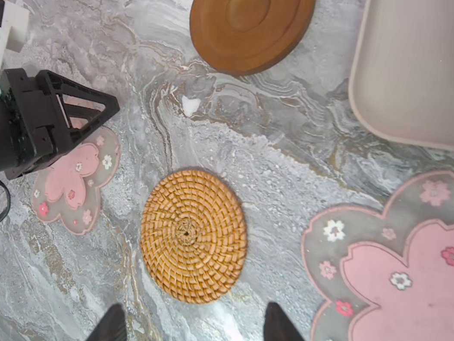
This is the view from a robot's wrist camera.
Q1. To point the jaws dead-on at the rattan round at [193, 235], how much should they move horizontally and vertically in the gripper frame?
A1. Go 0.4 centimeters to the right and 8.8 centimeters down.

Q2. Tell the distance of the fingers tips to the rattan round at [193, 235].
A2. About 16.4 centimeters from the rattan round at [193, 235].

